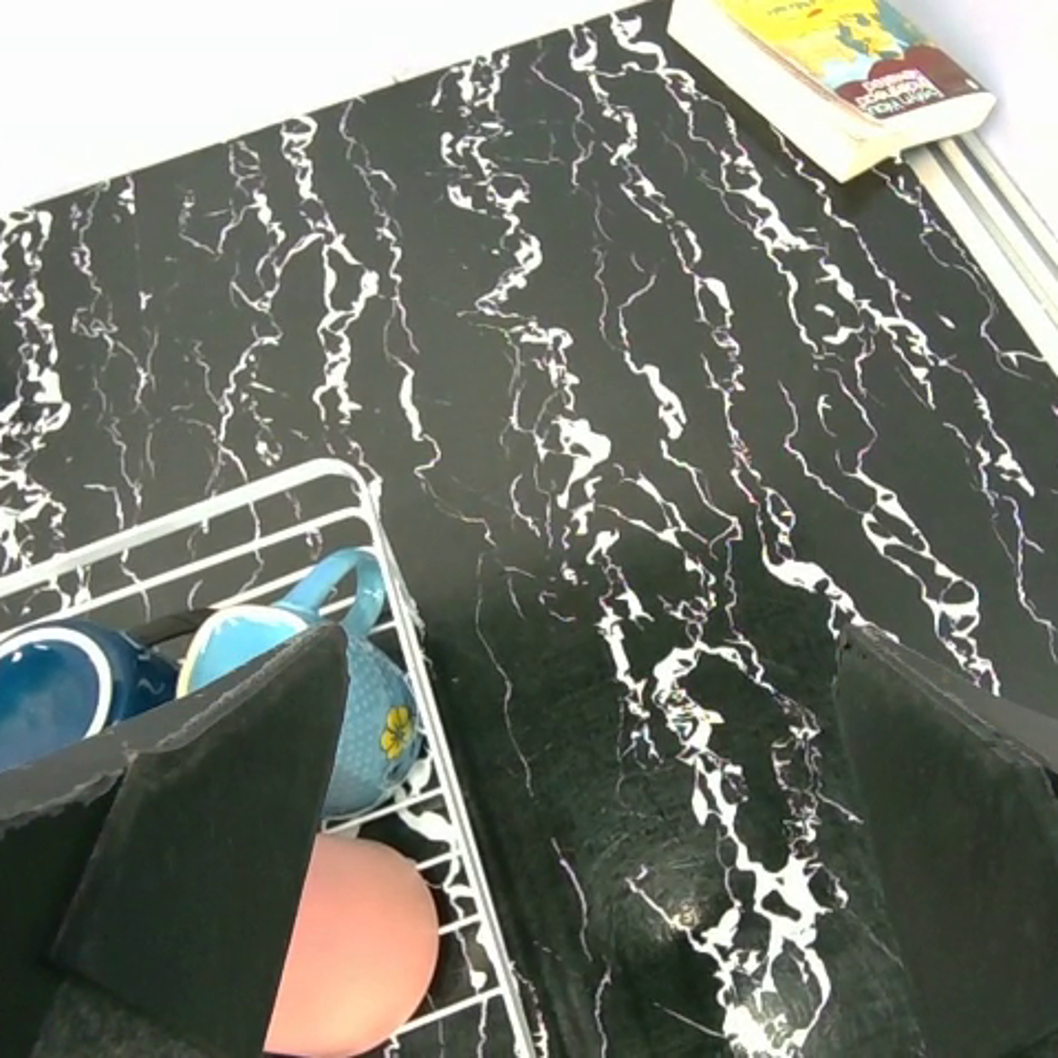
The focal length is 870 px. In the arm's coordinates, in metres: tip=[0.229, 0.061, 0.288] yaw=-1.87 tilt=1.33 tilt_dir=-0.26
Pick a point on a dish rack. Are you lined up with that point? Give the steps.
Dish rack: pixel (247, 541)
Where the gripper would land if it went straight down: (685, 842)
Gap right in the picture ≈ -0.239 m
Gap up in the picture ≈ 0.168 m
Picture right, in the arm's axes = (cos(yaw), sin(yaw)) = (cos(-1.87), sin(-1.87)) = (-0.295, -0.956)
Picture up, in the arm's axes = (-sin(yaw), cos(yaw)) = (0.956, -0.295)
Move = gap right × picture right + gap up × picture up = -0.239 × (-0.295, -0.956) + 0.168 × (0.956, -0.295) = (0.231, 0.179) m
New position = tip + move = (0.229, 0.061) + (0.231, 0.179) = (0.460, 0.240) m
Distance to move = √(0.231² + 0.179²) = 0.292 m
Lined up (within 0.02 m)? 0.292 ≥ 0.02, so no
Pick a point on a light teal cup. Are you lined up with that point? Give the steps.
Light teal cup: pixel (380, 737)
Where the gripper would land if it went straight down: (685, 842)
Gap right in the picture ≈ -0.123 m
Gap up in the picture ≈ 0.038 m
Picture right, in the arm's axes = (cos(yaw), sin(yaw)) = (cos(-1.87), sin(-1.87)) = (-0.295, -0.956)
Picture up, in the arm's axes = (-sin(yaw), cos(yaw)) = (0.956, -0.295)
Move = gap right × picture right + gap up × picture up = -0.123 × (-0.295, -0.956) + 0.038 × (0.956, -0.295) = (0.073, 0.106) m
New position = tip + move = (0.229, 0.061) + (0.073, 0.106) = (0.302, 0.167) m
Distance to move = √(0.073² + 0.106²) = 0.129 m
Lined up (within 0.02 m)? 0.129 ≥ 0.02, so no
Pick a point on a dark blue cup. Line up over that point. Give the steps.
Dark blue cup: pixel (62, 682)
Where the gripper would land if it went straight down: (685, 842)
Gap right in the picture ≈ -0.246 m
Gap up in the picture ≈ 0.055 m
Picture right, in the arm's axes = (cos(yaw), sin(yaw)) = (cos(-1.87), sin(-1.87)) = (-0.295, -0.956)
Picture up, in the arm's axes = (-sin(yaw), cos(yaw)) = (0.956, -0.295)
Move = gap right × picture right + gap up × picture up = -0.246 × (-0.295, -0.956) + 0.055 × (0.956, -0.295) = (0.125, 0.219) m
New position = tip + move = (0.229, 0.061) + (0.125, 0.219) = (0.354, 0.280) m
Distance to move = √(0.125² + 0.219²) = 0.252 m
Lined up to begin with (within 0.02 m)? 0.252 ≥ 0.02, so no
